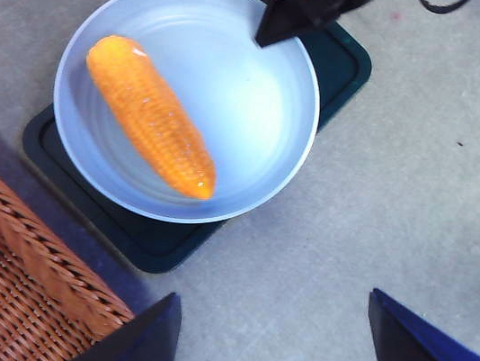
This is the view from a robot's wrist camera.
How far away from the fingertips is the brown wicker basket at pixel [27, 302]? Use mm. 257 mm.
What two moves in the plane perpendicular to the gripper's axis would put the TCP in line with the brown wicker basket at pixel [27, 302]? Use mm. Left by 183 mm, down by 101 mm.
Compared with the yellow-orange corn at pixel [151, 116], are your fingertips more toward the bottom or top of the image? Bottom.
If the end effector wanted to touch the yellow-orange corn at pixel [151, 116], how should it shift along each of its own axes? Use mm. Left by 91 mm, up by 27 mm, forward by 194 mm.
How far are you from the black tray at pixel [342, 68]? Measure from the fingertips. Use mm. 301 mm.
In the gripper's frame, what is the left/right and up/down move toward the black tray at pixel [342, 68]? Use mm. Right by 59 mm, up by 56 mm.
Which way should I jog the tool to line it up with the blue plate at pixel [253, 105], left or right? Left.
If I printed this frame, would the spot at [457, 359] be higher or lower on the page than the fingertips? Lower.
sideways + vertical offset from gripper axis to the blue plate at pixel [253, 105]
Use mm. Left by 22 mm, up by 26 mm.
